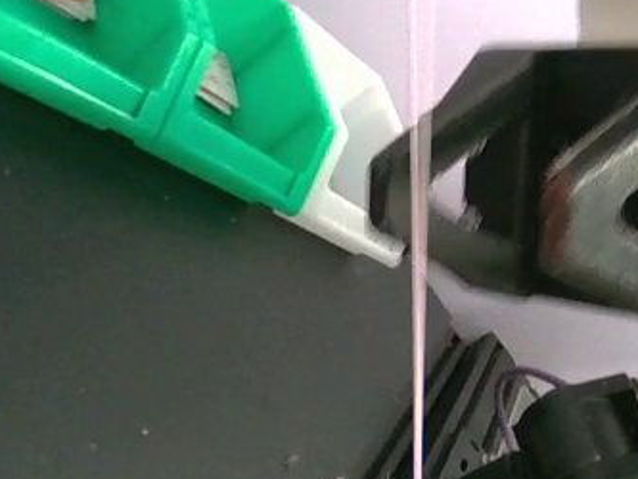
What's the range from the camera to the point at (x=428, y=468)?
It's roughly 51.5 cm from the lens.

Tell me the distance from the viewpoint to the point at (x=119, y=478).
The point at (x=119, y=478) sits about 32.0 cm away.

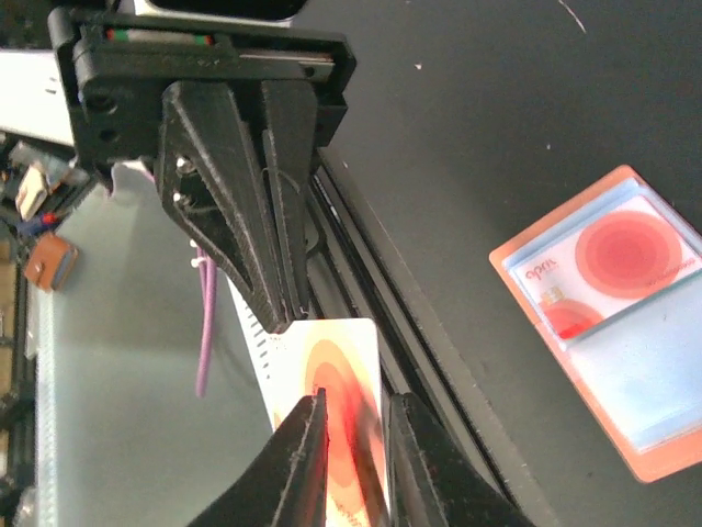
What's the range from the camera to the point at (x=666, y=89)?
It's roughly 27.9 cm from the lens.

Tell me the distance from the viewpoint to the point at (x=335, y=278).
The point at (x=335, y=278) sits about 37.9 cm away.

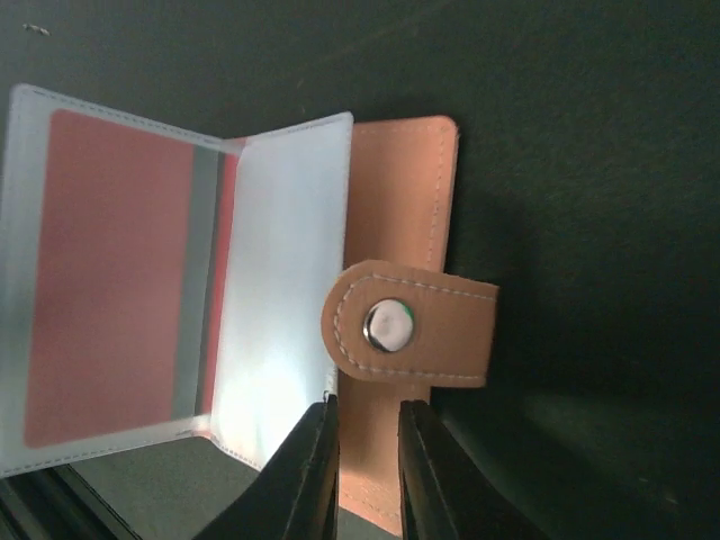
What's the range from the camera to the point at (x=534, y=316)?
It's roughly 9.8 cm from the lens.

Tell me the distance from the viewpoint to the point at (x=693, y=455).
The point at (x=693, y=455) sits about 8.1 cm away.

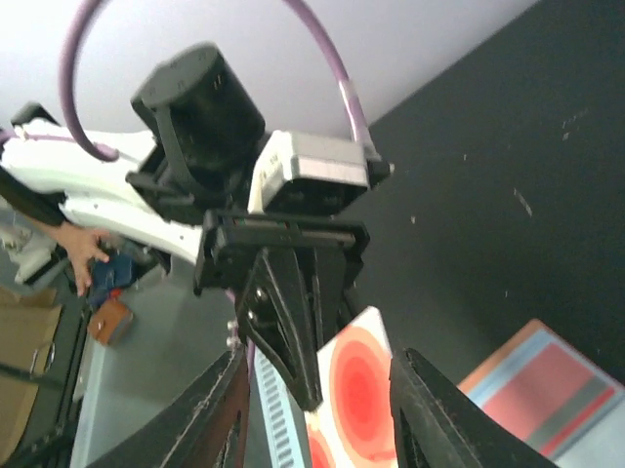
What's the range from the camera to the point at (x=351, y=19)?
It's roughly 62.8 cm from the lens.

Tell me the distance from the viewpoint to the point at (x=119, y=411).
The point at (x=119, y=411) sits about 61.8 cm away.

